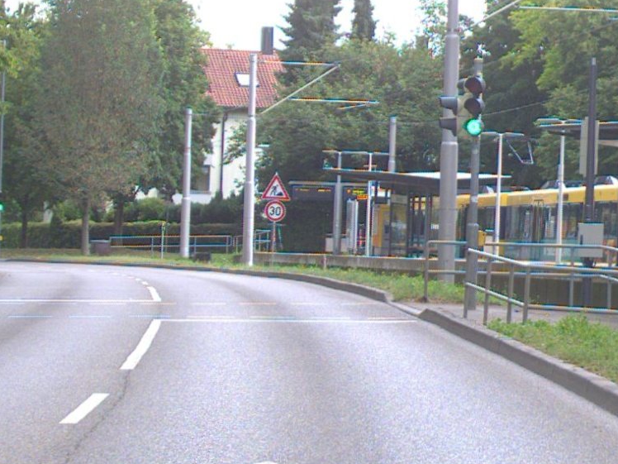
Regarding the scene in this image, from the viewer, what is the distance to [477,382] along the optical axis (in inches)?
884

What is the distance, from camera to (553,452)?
16390 mm

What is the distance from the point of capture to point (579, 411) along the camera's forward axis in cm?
1944

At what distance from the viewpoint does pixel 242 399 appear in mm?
20531

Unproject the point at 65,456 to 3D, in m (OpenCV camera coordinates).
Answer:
(-1.37, 1.25, 16.10)

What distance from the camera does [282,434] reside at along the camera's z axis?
1751 centimetres

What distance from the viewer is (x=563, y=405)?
19.9 meters

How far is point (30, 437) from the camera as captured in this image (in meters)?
17.2

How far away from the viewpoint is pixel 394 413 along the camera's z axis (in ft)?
62.6

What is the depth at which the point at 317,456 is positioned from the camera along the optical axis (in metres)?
16.2
